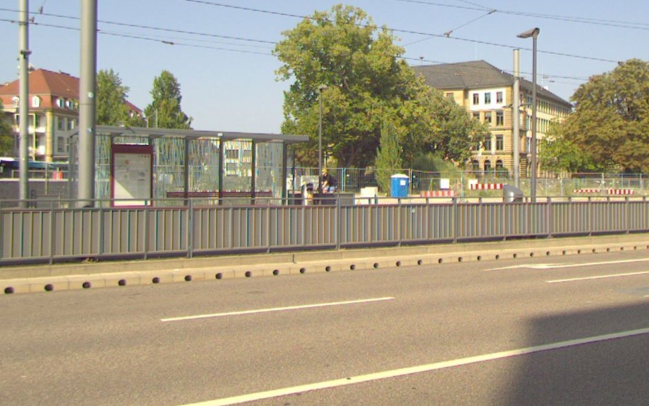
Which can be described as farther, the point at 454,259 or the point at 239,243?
the point at 454,259

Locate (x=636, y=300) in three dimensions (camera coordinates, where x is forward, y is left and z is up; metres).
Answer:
(7.91, -3.79, -1.14)

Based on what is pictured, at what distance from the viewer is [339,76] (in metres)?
76.7

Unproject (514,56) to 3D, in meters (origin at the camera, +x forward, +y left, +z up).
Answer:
(28.80, -8.53, 6.28)

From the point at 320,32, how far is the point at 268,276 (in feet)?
209

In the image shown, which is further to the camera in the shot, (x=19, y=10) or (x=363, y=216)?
(x=19, y=10)

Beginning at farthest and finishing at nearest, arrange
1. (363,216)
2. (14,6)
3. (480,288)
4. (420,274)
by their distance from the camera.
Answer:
1. (14,6)
2. (363,216)
3. (420,274)
4. (480,288)

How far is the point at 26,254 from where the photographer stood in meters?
9.76

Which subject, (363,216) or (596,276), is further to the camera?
(363,216)

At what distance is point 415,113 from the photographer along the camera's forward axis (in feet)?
247

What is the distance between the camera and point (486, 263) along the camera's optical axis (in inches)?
474

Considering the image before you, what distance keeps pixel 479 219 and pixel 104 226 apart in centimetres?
780

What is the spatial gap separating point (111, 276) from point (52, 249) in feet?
3.38

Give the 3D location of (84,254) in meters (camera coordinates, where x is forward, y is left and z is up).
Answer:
(10.31, 3.71, -0.75)

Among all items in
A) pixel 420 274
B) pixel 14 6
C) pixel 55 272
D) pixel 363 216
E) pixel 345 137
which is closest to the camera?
pixel 55 272

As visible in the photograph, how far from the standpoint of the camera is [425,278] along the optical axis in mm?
10024

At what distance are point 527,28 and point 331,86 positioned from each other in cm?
5440

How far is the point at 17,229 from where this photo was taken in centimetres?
972

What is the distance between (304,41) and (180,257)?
6601 centimetres

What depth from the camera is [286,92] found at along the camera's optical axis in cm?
7462

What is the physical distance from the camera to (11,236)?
9696 mm

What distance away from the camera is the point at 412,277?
10001 millimetres

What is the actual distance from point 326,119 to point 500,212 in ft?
187
